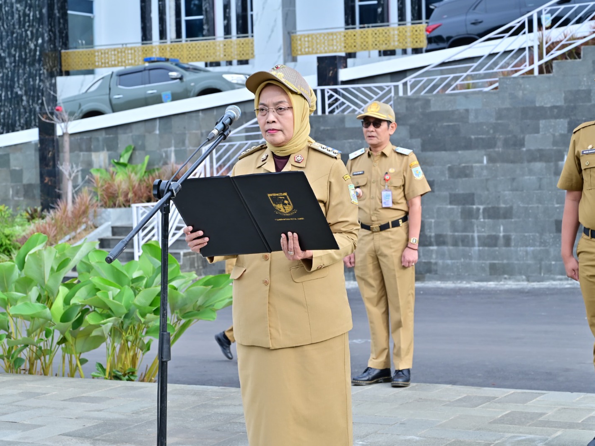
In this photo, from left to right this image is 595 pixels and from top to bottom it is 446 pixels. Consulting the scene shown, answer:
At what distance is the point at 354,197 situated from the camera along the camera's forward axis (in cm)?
371

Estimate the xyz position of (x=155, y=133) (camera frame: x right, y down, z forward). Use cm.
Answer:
(-306, -193, 1787)

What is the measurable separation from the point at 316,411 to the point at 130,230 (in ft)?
40.0

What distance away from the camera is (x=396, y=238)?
22.5 ft

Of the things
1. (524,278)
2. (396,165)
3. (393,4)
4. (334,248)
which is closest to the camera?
(334,248)

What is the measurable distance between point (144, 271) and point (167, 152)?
10.9 metres

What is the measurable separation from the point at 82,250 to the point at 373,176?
267 centimetres

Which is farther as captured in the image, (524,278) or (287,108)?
(524,278)

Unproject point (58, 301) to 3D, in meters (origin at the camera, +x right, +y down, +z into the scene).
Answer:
(-1.88, 0.62, 6.51)

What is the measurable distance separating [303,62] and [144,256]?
17109mm

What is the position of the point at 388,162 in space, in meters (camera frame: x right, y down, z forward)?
(0.76, -0.51, 6.99)

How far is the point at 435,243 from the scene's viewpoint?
13665mm

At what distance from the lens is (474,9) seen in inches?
726

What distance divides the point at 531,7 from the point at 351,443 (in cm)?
1598

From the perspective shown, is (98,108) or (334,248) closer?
(334,248)

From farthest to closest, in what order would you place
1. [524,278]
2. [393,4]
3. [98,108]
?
1. [393,4]
2. [98,108]
3. [524,278]

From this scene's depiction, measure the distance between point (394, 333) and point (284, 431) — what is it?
3468 mm

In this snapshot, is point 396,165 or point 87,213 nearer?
point 396,165

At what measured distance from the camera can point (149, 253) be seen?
723 cm

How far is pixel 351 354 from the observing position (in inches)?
323

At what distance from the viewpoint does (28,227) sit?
16.3m

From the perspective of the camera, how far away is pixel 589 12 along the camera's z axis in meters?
15.9

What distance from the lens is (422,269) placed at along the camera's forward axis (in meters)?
13.7
